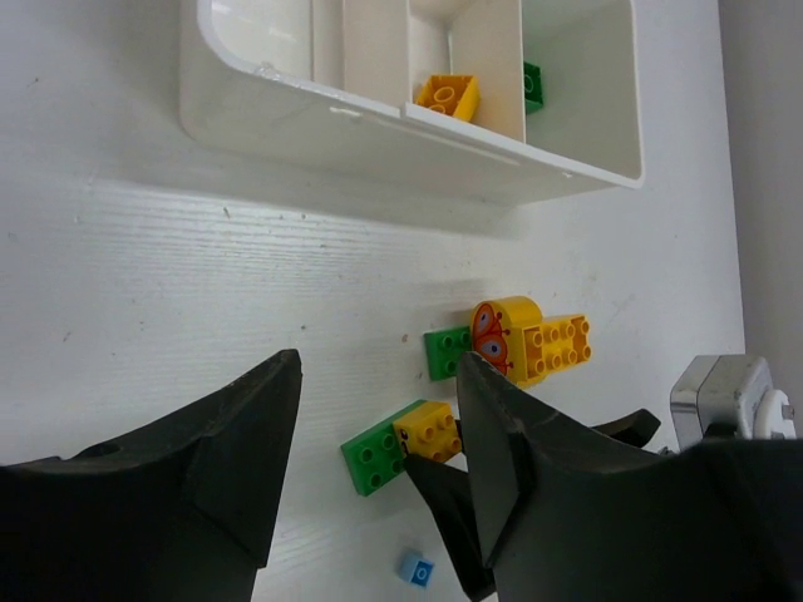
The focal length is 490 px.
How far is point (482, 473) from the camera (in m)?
0.108
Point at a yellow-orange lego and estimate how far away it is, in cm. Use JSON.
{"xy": [525, 345], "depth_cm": 28.0}
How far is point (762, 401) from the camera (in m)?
0.168
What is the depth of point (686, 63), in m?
0.597
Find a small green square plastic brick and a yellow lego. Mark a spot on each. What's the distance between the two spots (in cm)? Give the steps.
Small green square plastic brick: pixel (449, 344), depth ~ 32.0 cm
Yellow lego: pixel (449, 94), depth ~ 31.5 cm
Difference in the image plane ~ 16.1 cm
Depth difference = 32.0 - 31.5 = 0.5 cm
Total distance = sqrt(difference in the image plane**2 + depth difference**2) = sqrt(16.1**2 + 0.5**2) = 16.1 cm
